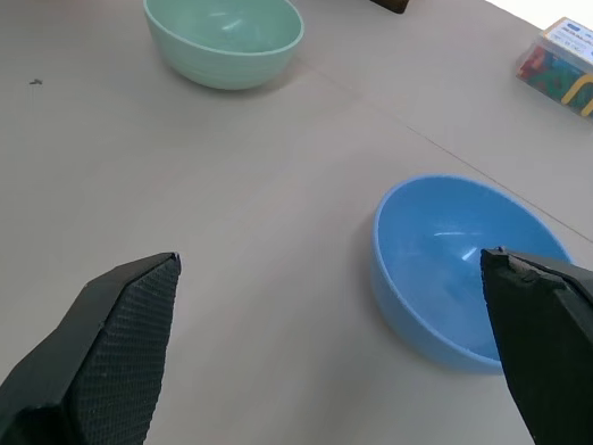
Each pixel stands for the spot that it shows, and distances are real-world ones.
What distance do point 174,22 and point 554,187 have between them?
0.384m

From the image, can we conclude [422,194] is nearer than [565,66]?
Yes

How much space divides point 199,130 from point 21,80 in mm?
143

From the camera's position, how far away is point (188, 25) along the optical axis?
397 millimetres

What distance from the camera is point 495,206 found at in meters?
0.305

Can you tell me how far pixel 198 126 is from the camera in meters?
0.351

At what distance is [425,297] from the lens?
28.7 centimetres

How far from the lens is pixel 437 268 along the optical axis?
303 millimetres

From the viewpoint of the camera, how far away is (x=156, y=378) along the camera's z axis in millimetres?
86

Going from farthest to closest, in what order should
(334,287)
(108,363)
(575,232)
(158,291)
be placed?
(575,232)
(334,287)
(158,291)
(108,363)

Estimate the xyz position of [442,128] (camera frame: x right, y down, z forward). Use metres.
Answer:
(0.145, -0.094, 0.445)

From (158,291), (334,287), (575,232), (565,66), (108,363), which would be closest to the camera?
(108,363)

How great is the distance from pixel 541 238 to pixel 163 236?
245 mm

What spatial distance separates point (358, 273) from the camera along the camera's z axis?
30.1cm

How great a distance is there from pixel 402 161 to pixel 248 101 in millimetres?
145

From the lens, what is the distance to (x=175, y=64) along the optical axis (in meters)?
0.358

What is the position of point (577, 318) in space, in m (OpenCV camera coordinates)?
(0.042, 0.014, 0.068)

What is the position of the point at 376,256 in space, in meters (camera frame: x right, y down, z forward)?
(0.042, 0.018, 0.236)

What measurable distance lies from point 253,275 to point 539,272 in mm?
214

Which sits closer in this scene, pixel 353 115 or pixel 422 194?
pixel 422 194

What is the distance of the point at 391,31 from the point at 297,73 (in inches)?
7.39

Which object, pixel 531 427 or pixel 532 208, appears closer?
pixel 531 427

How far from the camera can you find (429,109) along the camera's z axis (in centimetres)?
45.9
